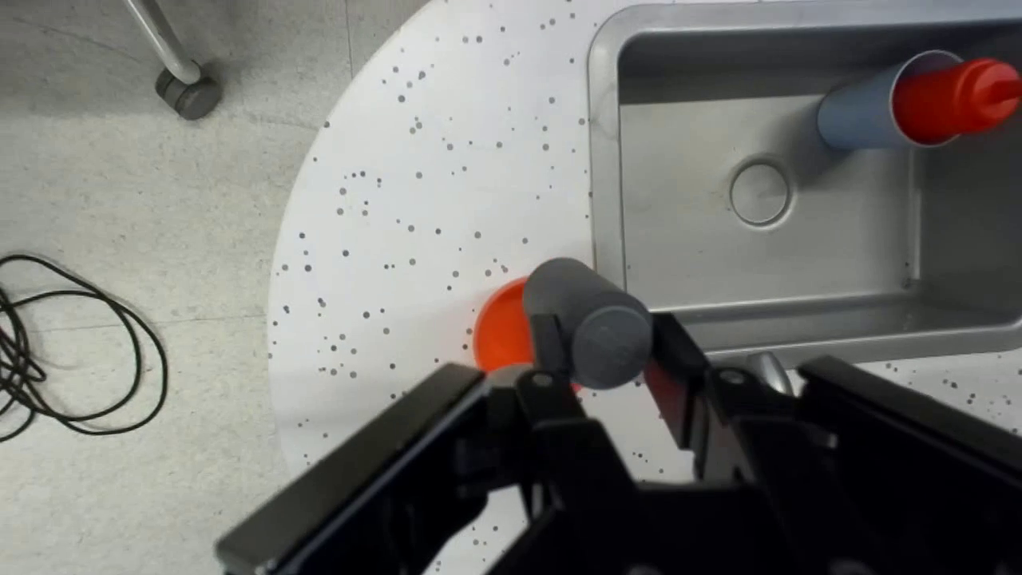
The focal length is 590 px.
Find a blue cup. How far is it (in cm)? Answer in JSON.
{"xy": [858, 116], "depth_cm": 33.0}
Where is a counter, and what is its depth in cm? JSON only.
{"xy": [447, 263], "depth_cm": 28.9}
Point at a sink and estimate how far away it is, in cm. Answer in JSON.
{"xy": [604, 176], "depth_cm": 28.7}
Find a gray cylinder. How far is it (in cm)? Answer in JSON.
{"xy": [576, 291], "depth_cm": 17.5}
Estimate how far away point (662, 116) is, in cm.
35.6
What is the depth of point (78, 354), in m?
0.82
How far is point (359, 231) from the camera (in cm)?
28.3
